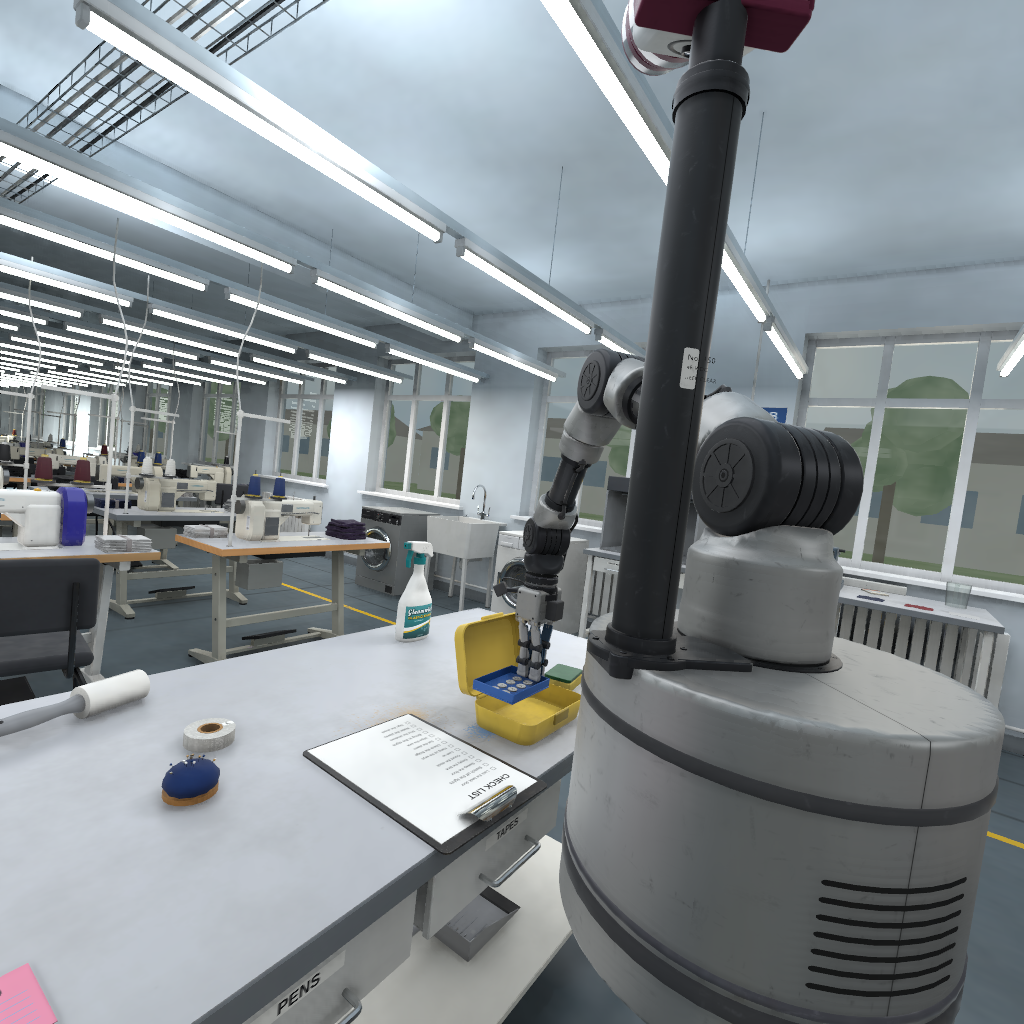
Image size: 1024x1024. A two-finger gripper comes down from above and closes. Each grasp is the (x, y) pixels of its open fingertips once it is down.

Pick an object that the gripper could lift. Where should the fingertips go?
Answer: [[155, 790], [224, 781]]

